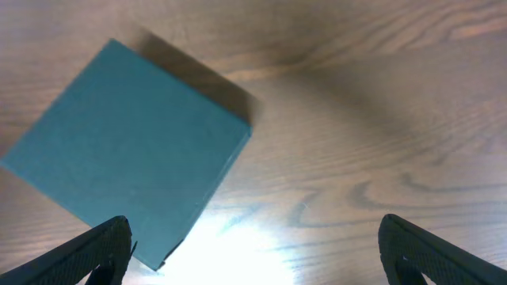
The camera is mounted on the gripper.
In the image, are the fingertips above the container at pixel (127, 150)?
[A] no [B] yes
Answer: A
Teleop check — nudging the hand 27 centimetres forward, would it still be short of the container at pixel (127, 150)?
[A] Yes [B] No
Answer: B
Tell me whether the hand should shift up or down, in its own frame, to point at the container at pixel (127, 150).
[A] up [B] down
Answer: B
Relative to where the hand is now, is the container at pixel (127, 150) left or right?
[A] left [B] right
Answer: A
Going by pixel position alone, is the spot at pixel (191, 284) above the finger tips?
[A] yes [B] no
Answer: B
